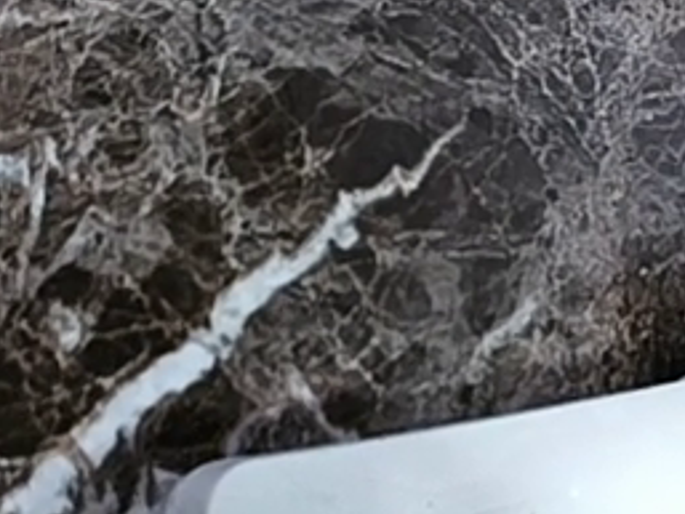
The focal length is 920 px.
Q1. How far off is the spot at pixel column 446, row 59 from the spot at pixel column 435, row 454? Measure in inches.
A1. About 3.2 inches, straight-line.

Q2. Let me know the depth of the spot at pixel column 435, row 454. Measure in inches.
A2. Close to 4.9 inches.

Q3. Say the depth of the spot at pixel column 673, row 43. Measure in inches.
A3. It's about 8.6 inches away.

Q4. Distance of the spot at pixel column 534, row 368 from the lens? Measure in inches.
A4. 6.4 inches, roughly.

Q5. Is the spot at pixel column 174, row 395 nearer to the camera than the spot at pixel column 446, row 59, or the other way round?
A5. It looks like the spot at pixel column 174, row 395 is nearer.

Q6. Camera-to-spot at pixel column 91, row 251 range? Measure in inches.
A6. About 4.9 inches.

